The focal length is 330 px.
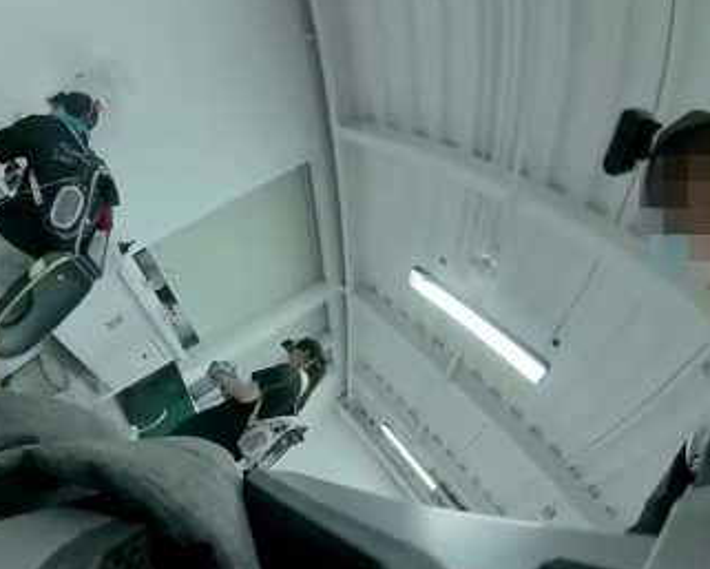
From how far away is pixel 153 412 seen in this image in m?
2.127

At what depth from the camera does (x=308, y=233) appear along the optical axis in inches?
132.70

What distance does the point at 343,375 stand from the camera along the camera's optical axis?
5.086 m

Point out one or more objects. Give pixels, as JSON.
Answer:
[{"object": "strap", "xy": [197, 523]}]

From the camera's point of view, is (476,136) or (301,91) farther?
(301,91)

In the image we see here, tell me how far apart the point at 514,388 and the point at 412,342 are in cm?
102.2

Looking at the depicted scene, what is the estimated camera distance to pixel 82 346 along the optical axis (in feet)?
5.047

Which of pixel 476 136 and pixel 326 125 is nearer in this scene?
pixel 476 136

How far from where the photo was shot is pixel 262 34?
1.859m

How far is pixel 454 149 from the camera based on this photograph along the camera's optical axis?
2.095 metres

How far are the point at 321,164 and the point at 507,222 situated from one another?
1.523 metres

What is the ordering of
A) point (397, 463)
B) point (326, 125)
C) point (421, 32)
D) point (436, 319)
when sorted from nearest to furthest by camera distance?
point (421, 32), point (326, 125), point (436, 319), point (397, 463)

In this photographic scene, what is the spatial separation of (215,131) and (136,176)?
0.599m

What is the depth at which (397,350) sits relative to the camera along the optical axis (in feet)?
12.832

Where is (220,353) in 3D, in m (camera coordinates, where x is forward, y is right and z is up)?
(3.204, -1.366, -0.713)

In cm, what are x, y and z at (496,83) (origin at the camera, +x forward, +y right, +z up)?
(168.1, 78.2, 102.2)

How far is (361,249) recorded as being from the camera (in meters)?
3.490

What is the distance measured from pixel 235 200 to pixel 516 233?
78.76 inches
